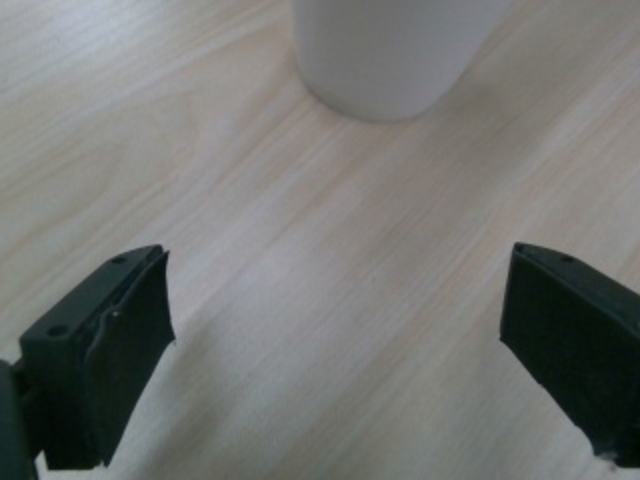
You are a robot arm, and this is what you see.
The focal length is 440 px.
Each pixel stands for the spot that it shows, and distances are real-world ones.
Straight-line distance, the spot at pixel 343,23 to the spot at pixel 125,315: 0.098 m.
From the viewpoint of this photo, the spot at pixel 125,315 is 0.073 m away.
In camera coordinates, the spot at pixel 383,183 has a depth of 0.149 m.
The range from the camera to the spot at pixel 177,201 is 0.139 m.
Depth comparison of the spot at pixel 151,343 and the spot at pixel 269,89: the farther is the spot at pixel 269,89.
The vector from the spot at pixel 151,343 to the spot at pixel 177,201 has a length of 0.065 m.
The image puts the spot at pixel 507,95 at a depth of 0.170 m.
